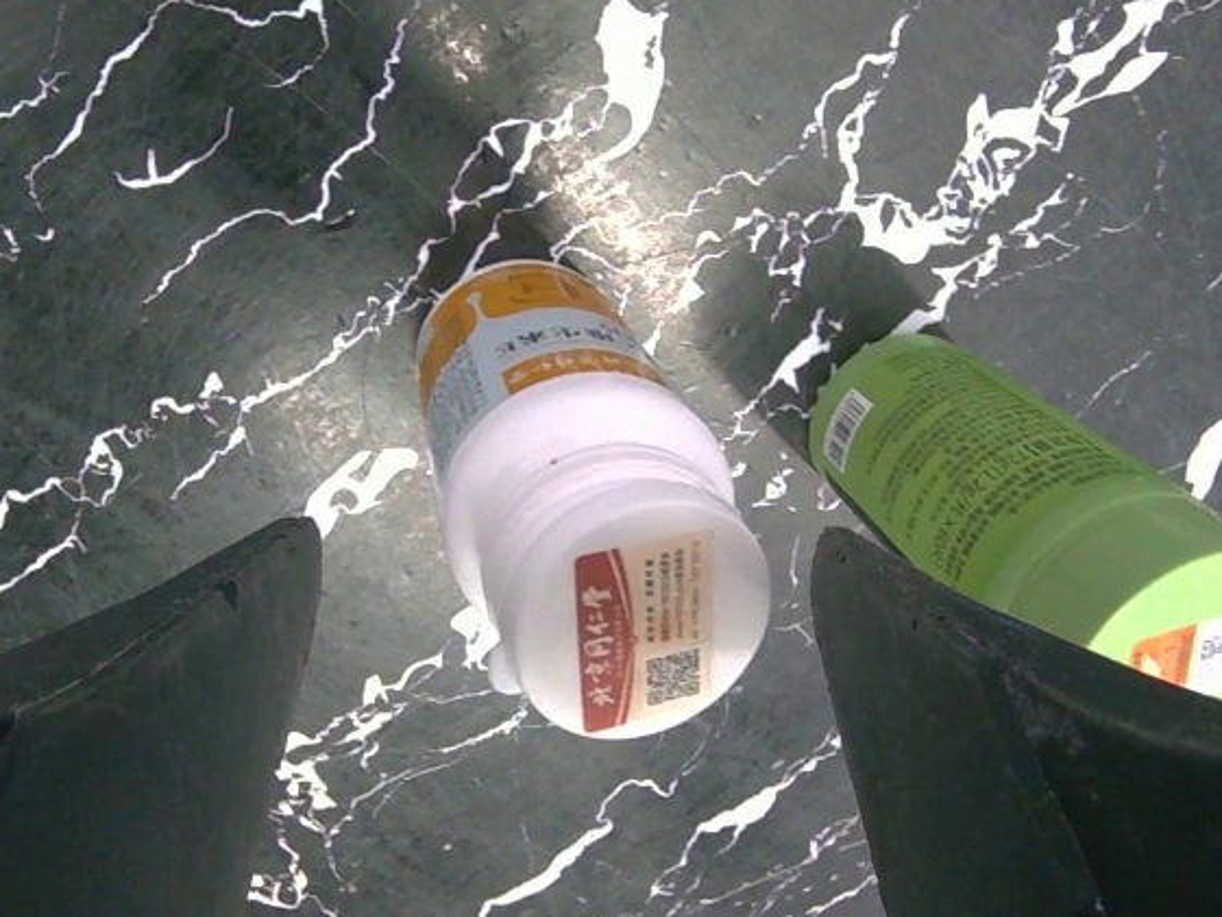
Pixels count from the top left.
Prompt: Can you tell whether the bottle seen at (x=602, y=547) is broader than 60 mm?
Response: No.

